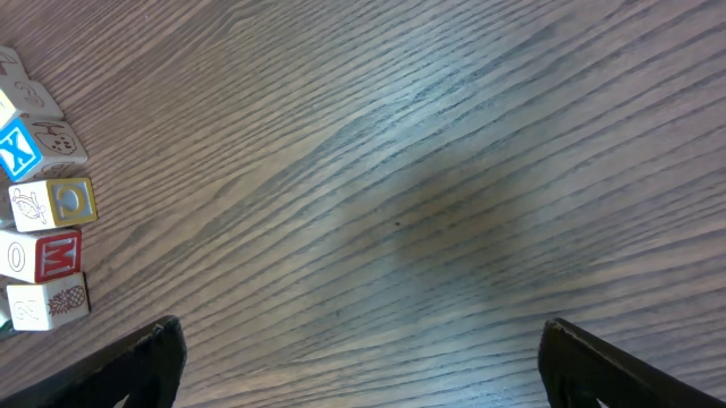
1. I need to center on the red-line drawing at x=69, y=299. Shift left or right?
Left
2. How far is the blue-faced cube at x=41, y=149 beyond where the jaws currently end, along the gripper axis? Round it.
14 cm
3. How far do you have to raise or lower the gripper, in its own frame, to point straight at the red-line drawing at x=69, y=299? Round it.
9 cm down
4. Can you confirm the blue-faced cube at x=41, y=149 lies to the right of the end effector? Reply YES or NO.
NO
